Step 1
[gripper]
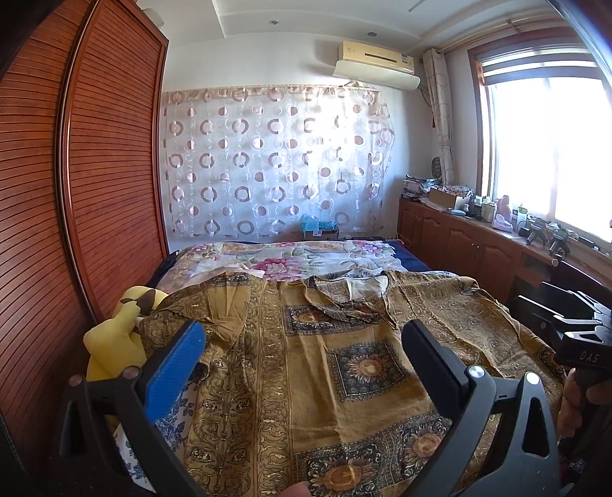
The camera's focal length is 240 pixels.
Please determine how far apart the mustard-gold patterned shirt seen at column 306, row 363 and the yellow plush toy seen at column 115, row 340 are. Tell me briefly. Close to 0.39 metres.
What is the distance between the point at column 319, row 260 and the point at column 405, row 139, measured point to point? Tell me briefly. I'd say 1.68 metres.
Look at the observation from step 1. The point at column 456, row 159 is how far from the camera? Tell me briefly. It's about 1.75 metres away.
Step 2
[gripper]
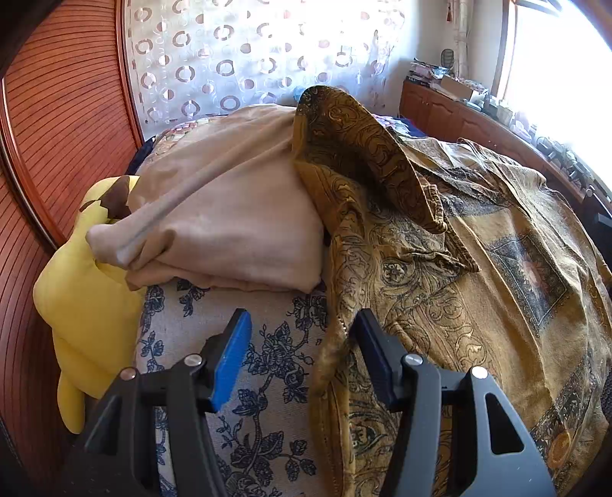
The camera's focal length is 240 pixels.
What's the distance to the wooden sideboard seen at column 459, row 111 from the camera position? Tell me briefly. It's roughly 1.17 metres from the lens.
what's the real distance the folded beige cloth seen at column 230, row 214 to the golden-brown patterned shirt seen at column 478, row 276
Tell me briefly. ~0.18 metres
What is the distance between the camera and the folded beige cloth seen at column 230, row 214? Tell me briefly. Roughly 0.13 metres from the viewpoint.
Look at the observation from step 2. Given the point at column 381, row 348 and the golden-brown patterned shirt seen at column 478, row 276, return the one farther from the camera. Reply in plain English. The golden-brown patterned shirt seen at column 478, row 276, I'd say.
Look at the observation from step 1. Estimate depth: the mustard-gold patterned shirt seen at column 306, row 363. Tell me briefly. 0.30 metres or so.
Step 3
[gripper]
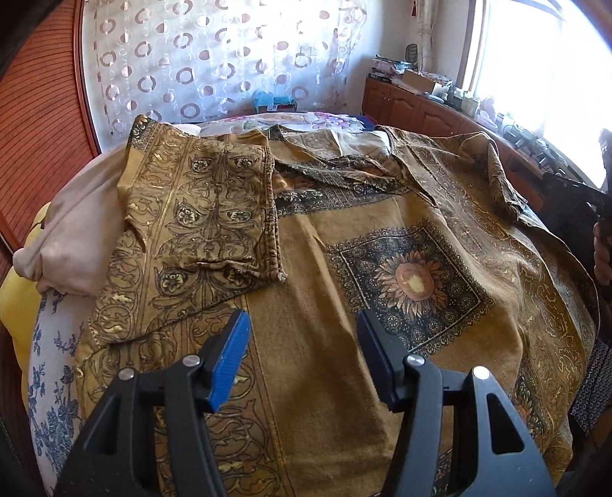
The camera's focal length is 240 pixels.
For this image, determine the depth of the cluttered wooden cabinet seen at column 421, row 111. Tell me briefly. Around 1.28 metres.
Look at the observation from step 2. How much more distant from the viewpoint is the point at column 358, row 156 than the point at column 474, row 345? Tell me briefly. Roughly 0.04 metres farther from the camera.
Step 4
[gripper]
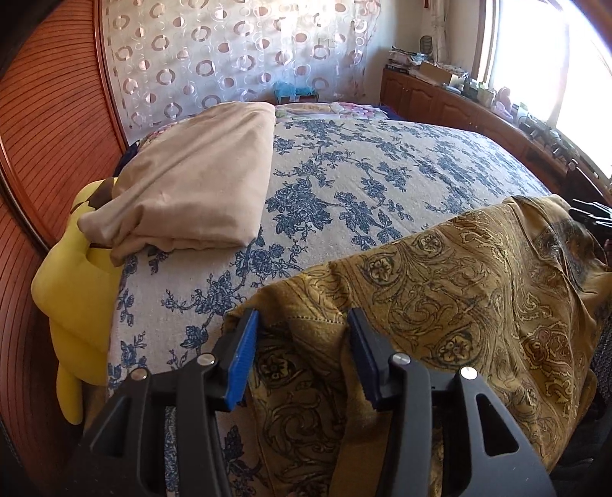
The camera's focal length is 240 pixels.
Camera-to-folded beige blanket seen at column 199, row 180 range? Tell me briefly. Close to 0.16 metres.
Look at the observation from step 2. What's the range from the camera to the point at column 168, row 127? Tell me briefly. Close to 1.47 metres.
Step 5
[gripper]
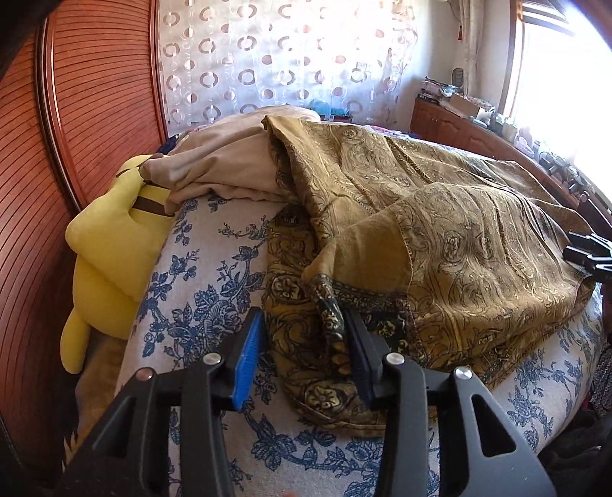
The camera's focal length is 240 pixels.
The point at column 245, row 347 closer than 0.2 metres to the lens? yes
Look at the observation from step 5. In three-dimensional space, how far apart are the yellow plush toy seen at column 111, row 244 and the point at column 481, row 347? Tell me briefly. About 0.38 metres apart.
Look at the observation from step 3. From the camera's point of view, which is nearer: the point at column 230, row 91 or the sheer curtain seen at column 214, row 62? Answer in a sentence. It looks like the sheer curtain seen at column 214, row 62 is nearer.
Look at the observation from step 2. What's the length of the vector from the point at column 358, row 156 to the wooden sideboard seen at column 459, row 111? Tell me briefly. Estimated: 1.76 metres.
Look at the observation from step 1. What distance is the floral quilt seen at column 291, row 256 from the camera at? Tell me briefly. Depth: 1.35 metres.
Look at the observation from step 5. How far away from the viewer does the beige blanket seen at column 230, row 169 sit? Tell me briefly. Roughly 0.19 metres from the viewpoint.
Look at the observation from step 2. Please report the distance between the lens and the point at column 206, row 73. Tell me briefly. Somewhere near 1.26 metres.
